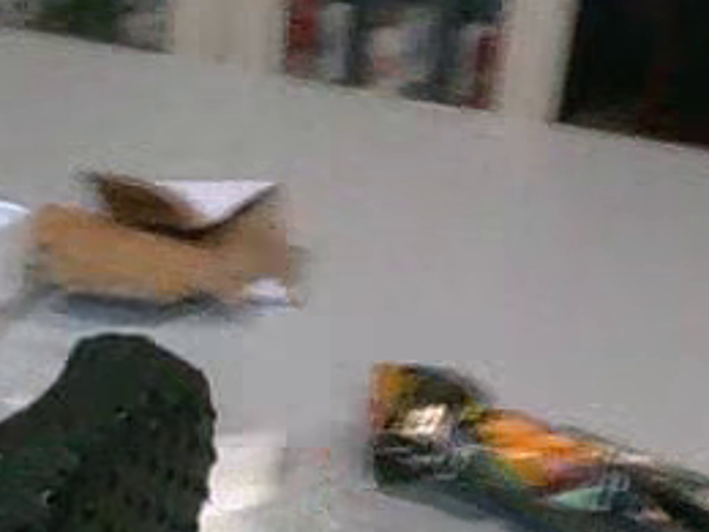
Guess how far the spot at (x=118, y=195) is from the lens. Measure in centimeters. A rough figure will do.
46 centimetres

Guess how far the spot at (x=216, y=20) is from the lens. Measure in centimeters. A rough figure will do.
120 centimetres

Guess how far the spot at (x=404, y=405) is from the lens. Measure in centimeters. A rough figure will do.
34 centimetres

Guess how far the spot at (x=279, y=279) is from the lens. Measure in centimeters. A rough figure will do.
46 centimetres

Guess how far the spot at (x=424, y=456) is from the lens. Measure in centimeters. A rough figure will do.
33 centimetres

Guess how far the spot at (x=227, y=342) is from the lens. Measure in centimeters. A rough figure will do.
41 centimetres

